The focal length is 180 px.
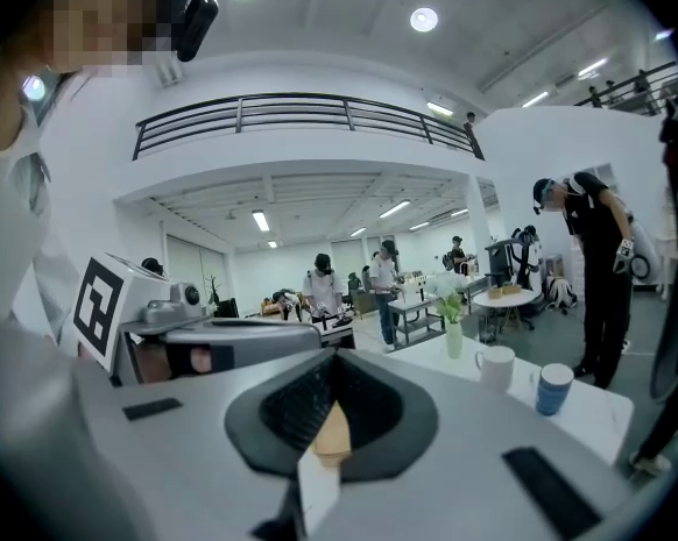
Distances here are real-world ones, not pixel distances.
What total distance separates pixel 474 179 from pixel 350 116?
2502mm

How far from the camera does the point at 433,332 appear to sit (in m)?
2.281

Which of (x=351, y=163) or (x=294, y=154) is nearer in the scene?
(x=294, y=154)

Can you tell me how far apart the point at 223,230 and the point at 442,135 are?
5254mm

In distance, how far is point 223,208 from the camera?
2.742 meters

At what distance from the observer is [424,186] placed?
3521 mm

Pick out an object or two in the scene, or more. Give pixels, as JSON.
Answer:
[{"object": "tan tray", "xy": [332, 433]}, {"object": "white mug", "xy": [492, 368]}]

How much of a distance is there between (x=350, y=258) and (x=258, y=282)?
304.4 cm

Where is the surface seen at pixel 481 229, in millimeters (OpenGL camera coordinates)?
(2526, 708, -2544)

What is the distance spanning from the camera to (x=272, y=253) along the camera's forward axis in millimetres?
5379

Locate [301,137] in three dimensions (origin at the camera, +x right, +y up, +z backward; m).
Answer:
(-0.427, 1.485, -1.650)

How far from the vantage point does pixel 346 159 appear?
1.835 metres

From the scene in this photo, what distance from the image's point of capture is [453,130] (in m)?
2.797

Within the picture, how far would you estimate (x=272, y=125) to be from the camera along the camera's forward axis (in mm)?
1779

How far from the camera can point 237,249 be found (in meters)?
5.024

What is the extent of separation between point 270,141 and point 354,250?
4.451 metres

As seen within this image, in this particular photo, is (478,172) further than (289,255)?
No

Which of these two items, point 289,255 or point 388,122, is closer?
point 388,122
